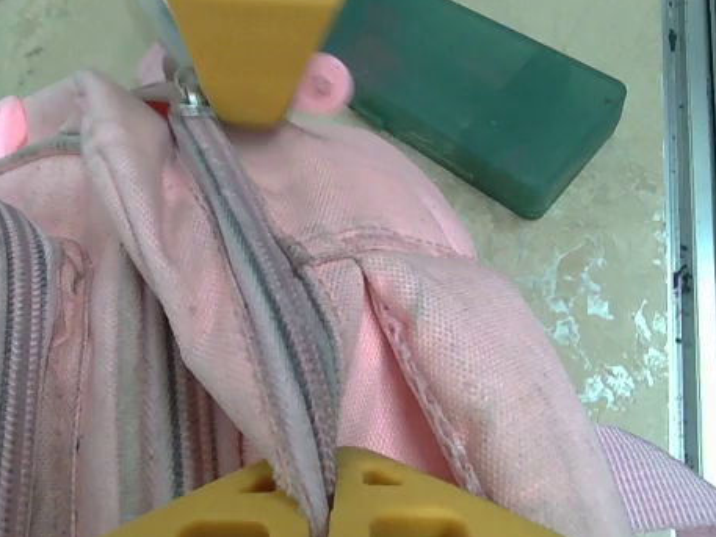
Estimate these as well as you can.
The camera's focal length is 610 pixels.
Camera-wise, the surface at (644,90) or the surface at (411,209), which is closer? surface at (411,209)
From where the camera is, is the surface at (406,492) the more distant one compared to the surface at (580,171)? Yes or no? no
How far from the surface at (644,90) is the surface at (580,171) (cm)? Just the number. 5.6
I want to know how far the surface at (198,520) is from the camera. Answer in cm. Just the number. 7.0
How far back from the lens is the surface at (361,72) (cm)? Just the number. 31.1
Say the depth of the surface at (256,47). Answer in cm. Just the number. 12.1
